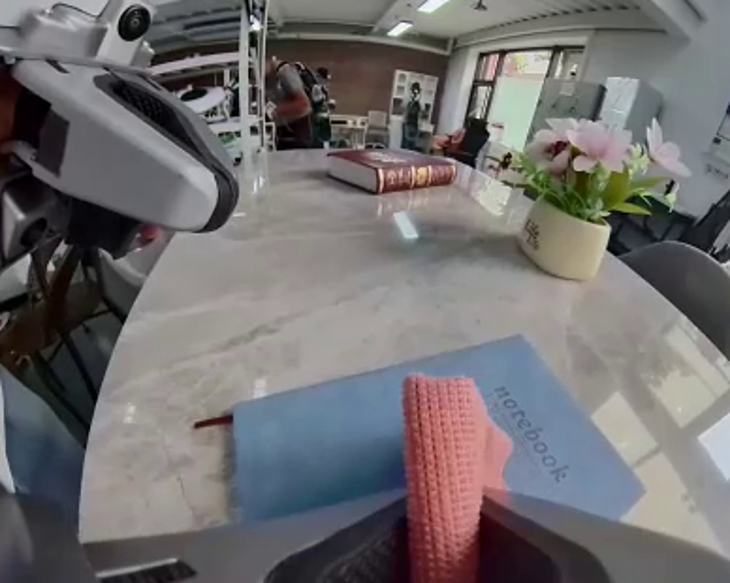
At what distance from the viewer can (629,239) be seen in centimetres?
199.3

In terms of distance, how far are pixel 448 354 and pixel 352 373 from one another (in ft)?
0.227

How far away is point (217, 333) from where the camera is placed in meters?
0.225

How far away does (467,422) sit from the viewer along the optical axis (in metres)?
0.074

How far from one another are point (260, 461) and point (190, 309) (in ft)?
0.554

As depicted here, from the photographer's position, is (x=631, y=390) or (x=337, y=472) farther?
(x=631, y=390)

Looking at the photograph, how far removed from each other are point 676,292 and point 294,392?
0.695 metres

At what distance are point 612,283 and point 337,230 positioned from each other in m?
0.393

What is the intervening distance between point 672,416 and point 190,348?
40.1 cm

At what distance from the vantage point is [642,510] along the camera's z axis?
0.275 ft

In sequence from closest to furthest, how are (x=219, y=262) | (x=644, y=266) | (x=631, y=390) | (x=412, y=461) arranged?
1. (x=412, y=461)
2. (x=631, y=390)
3. (x=219, y=262)
4. (x=644, y=266)

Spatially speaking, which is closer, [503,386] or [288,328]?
[503,386]

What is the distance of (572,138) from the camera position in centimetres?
22.3

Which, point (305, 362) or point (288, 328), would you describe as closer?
point (305, 362)

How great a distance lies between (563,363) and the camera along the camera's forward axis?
18.9cm

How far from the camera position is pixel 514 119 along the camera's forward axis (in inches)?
142.98

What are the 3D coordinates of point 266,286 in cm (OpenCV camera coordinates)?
(-9.3, -0.6, 27.6)

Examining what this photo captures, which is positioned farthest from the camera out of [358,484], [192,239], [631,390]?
[192,239]

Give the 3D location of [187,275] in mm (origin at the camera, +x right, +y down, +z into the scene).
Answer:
(-187, -21, 297)

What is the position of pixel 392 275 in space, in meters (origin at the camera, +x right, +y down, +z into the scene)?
(0.027, -0.017, 0.292)

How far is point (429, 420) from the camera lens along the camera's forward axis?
0.075m

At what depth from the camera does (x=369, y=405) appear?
0.528 feet

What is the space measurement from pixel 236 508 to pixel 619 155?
40.7 cm
